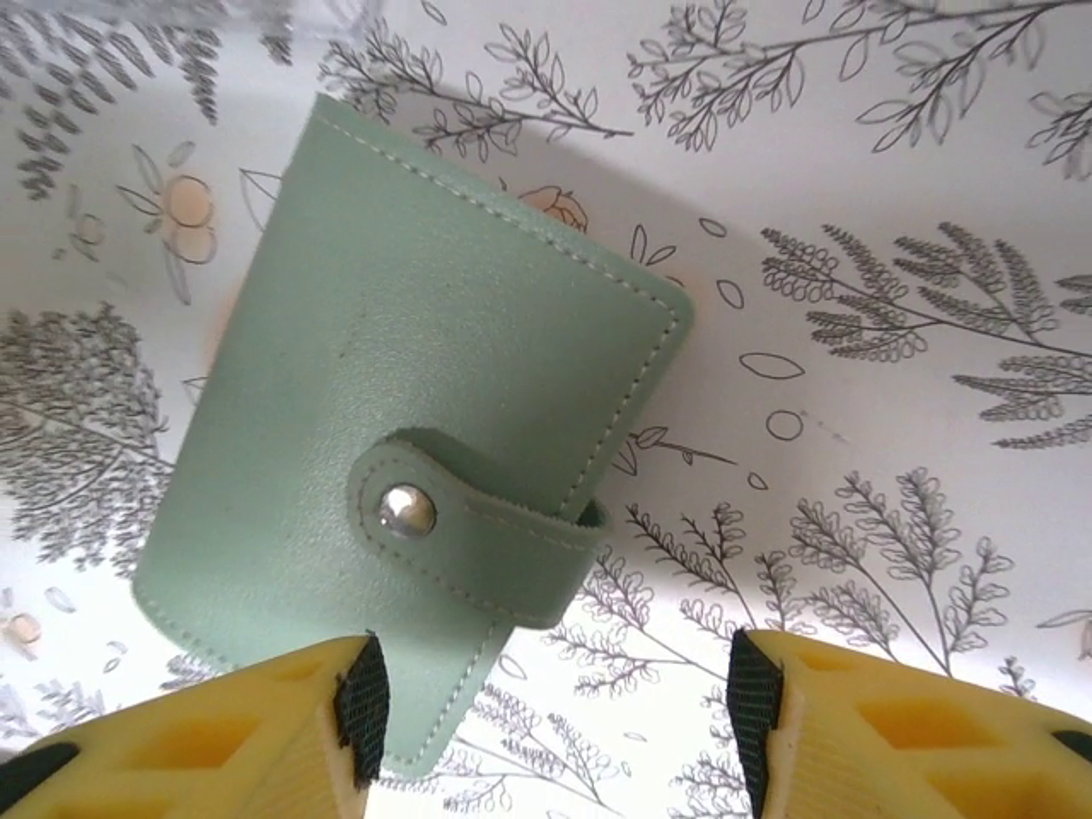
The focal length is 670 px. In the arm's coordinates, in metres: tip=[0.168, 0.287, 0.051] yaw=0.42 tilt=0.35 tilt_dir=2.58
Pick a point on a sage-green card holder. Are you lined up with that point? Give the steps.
Sage-green card holder: pixel (437, 367)
Spot straight below the gripper: (583, 597)
Gap right in the image ≈ -0.022 m
Gap up in the image ≈ 0.041 m
Image right, in the arm's axes = (cos(yaw), sin(yaw)) = (cos(0.42), sin(0.42)) = (0.913, 0.408)
Image up, in the arm's axes = (-sin(yaw), cos(yaw)) = (-0.408, 0.913)
Move = gap right × image right + gap up × image up = -0.022 × (0.913, 0.408) + 0.041 × (-0.408, 0.913) = (-0.037, 0.028) m
Target = tip + move = (0.168, 0.287) + (-0.037, 0.028) = (0.131, 0.315) m
Distance to move = √((-0.037)² + 0.028²) = 0.046 m
Lined up (within 0.02 m)? 0.046 ≥ 0.02, so no
